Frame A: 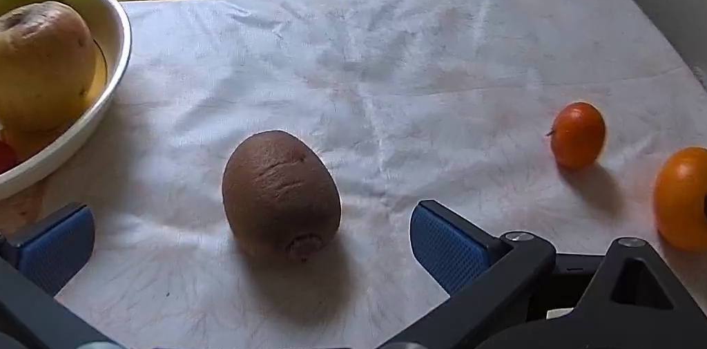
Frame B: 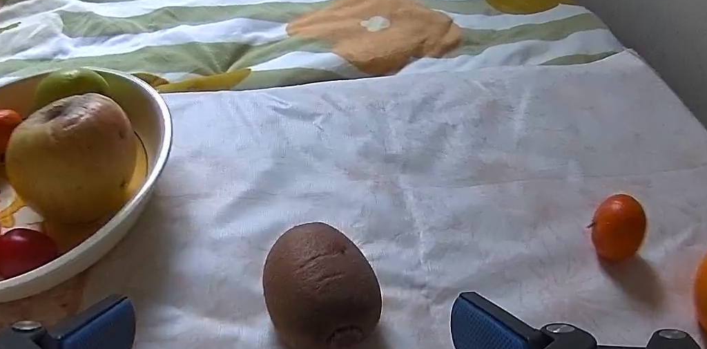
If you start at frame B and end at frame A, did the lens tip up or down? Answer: down
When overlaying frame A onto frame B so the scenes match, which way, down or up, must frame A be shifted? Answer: down
